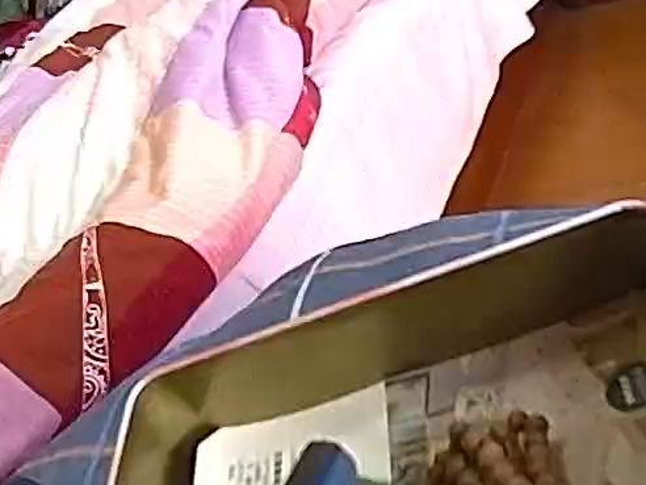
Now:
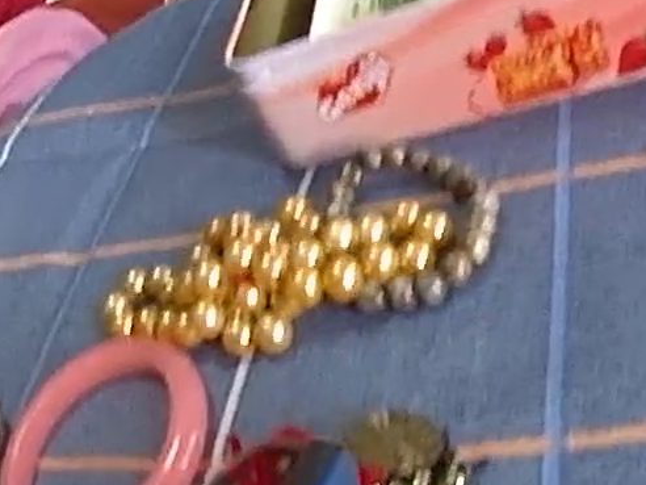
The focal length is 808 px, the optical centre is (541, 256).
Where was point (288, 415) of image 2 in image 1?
out of view
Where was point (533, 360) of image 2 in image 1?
out of view
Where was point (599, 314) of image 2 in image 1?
out of view
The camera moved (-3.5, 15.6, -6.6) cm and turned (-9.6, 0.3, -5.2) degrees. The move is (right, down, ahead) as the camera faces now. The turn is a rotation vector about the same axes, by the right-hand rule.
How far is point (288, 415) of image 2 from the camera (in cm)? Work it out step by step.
In image 1: out of view, so can't triangulate
Estimated depth ≈ 20.2 cm
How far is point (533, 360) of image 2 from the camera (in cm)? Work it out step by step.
In image 1: out of view, so can't triangulate
Estimated depth ≈ 19.7 cm
